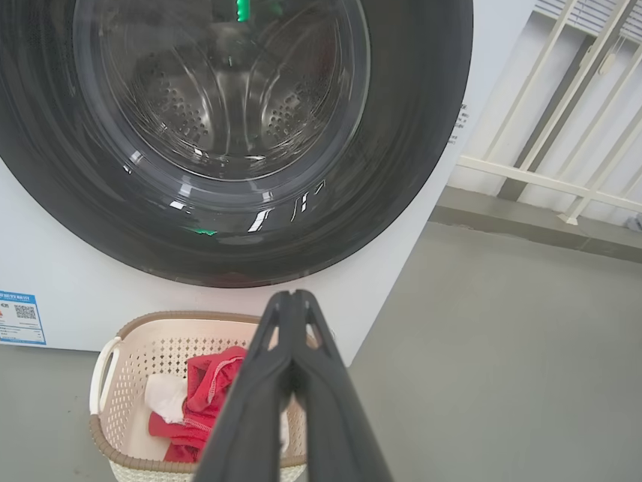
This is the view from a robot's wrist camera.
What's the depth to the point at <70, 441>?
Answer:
46.6 cm.
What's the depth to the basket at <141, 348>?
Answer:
52.3 cm.
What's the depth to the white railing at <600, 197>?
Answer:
186.2 cm.
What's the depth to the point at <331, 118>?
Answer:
46.7 cm.
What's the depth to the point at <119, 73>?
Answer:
41.1 cm.
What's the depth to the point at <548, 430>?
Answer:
76.2 cm.
